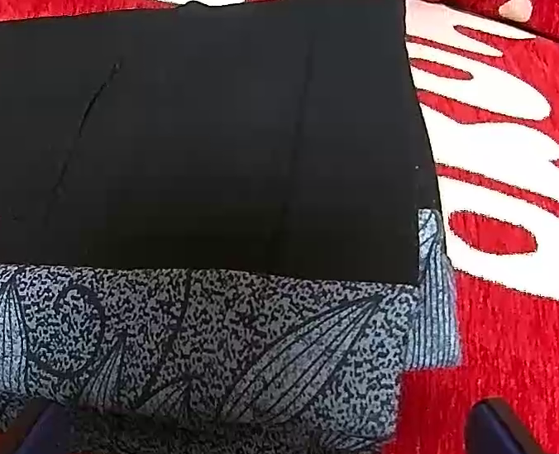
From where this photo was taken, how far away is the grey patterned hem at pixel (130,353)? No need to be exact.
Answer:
12 centimetres
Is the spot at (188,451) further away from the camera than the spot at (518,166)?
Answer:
no
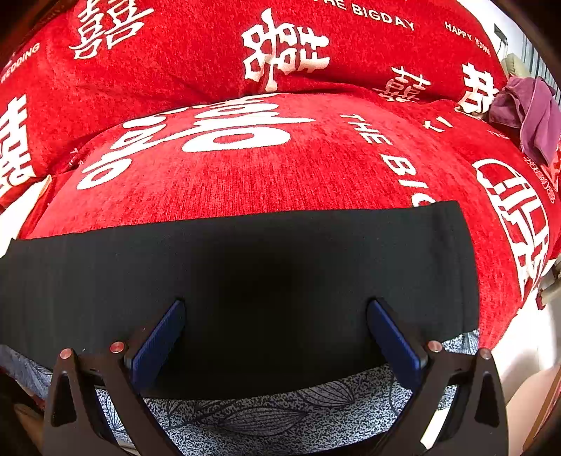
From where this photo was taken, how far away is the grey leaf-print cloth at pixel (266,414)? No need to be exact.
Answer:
8 centimetres
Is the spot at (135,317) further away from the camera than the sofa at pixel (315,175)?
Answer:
no
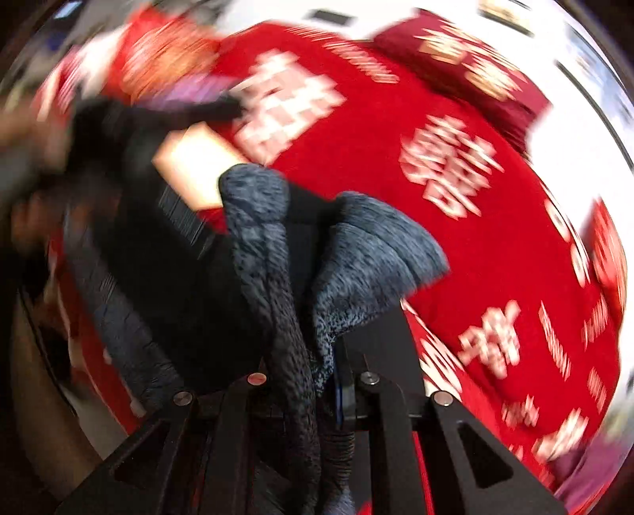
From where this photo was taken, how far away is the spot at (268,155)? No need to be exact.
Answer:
57 centimetres
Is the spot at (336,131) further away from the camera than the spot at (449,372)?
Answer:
yes
